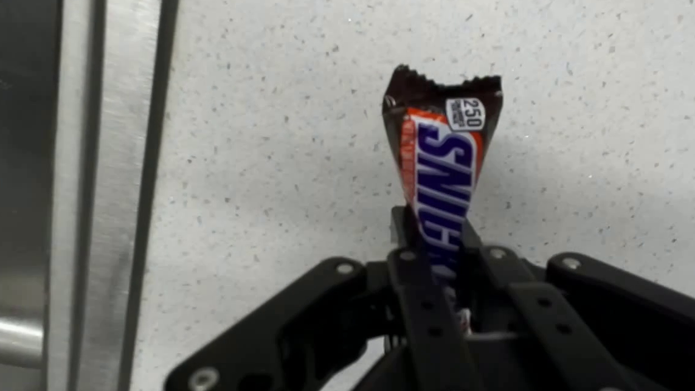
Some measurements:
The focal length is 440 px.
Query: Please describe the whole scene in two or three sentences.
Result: A black mechanical gripper extends from the bottom of the image and holds a wrapped Snickers bar upright in the frame. Behind it is a whitish surface with small dark speckles. Along the left side there are metallic grey strips beside a darker metallic area.
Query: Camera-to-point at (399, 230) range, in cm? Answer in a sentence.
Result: The camera's distance to the point at (399, 230) comes out to 14.4 centimetres.
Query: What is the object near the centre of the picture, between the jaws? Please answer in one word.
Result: Snickers
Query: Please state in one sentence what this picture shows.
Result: The picture shows a black robotic gripper holding a Snickers bar in its wrapper above a pale, speckled surface.
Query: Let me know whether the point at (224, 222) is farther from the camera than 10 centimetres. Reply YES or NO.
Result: YES
